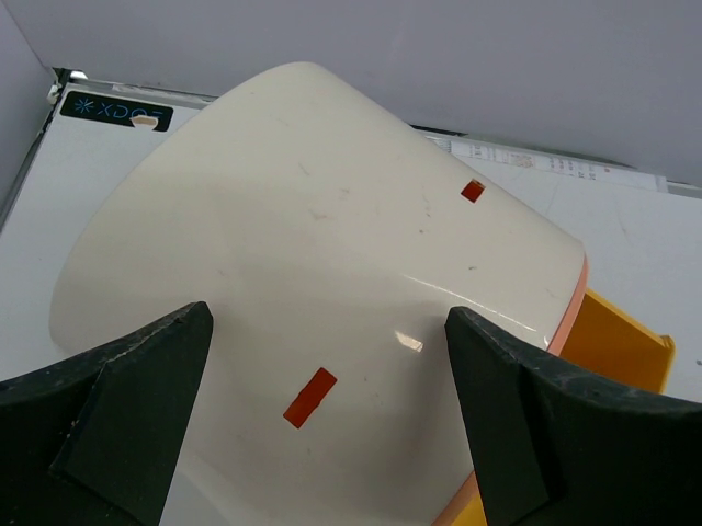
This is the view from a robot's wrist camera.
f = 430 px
The distance from the camera to the spot at x=395, y=118 is 22 cm.
In camera coordinates, the spot at x=158, y=95 has a depth of 48 cm.
Between the spot at x=105, y=269 and the spot at x=679, y=361, the one that lies farther from the camera is the spot at x=679, y=361.
From the viewpoint of this photo, the spot at x=125, y=392 is 9 cm away.
The camera sees the spot at x=320, y=347 at a depth of 15 cm.
Looking through the camera, the spot at x=362, y=207 is about 17 cm away.
